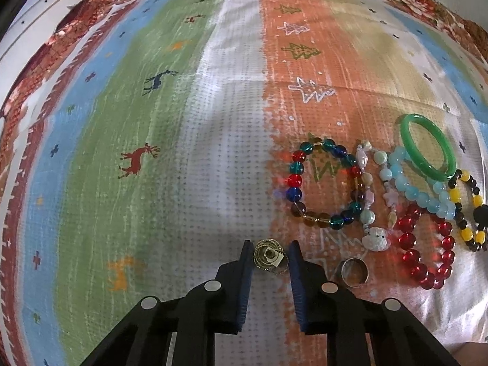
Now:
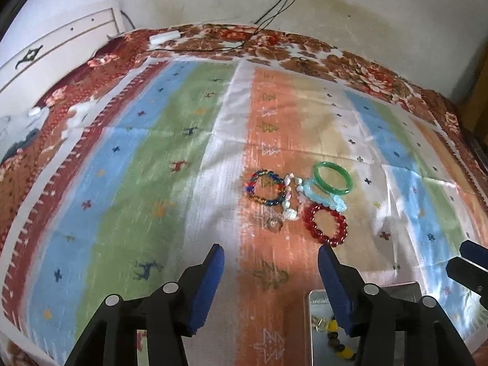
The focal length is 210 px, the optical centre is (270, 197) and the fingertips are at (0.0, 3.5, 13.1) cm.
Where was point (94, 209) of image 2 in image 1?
[44, 269]
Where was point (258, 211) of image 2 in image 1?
[314, 244]
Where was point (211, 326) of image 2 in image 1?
out of view
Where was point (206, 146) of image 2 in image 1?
[186, 104]
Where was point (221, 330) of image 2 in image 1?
out of view
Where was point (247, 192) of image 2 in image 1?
[288, 202]
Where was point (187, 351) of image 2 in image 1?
out of view
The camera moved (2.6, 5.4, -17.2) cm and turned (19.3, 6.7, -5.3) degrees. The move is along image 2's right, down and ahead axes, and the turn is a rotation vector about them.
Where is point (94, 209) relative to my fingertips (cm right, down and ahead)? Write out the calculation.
Same point in image 1: (44, 269)
Lens distortion: too large to triangulate
Depth ≈ 21.5 cm
Right of the camera ≈ -24.7 cm
Down from the camera ≈ 1.7 cm
From the fingertips = (right, down, depth) − fingertips = (-24.7, 1.7, 21.5) − (0.0, 3.5, 13.1) = (-24.7, -1.8, 8.4) cm
Between the fingers? no
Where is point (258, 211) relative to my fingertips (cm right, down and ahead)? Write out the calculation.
Same point in image 1: (314, 244)
Lens distortion: small
With the camera's turn undone = (314, 244) rotated by (-19.3, -6.7, 5.3) degrees = (285, 330)
Shift in y = 330 − 211 = 119 px
Pixels from centre = 330 − 197 = 133 px
Depth = (focal length × move down − pixels from centre × move ahead) ÷ shift = (210 × 5.4 − 133 × (-17.2)) ÷ 119 = (1134 − (-2287.6)) ÷ 119 = 3421.6 ÷ 119 = 28.8 cm
Right of the camera = (x − centre x) × depth ÷ focal length = (258 − 270) × 28.8 ÷ 210 = -1.6 cm
Down from the camera = (y − centre y) × depth ÷ focal length = (211 − 197) × 28.8 ÷ 210 = 1.9 cm
From the fingertips = (right, down, depth) − fingertips = (-1.6, 1.9, 28.8) − (0.0, 3.5, 13.1) = (-1.6, -1.6, 15.7) cm
Between the fingers? no
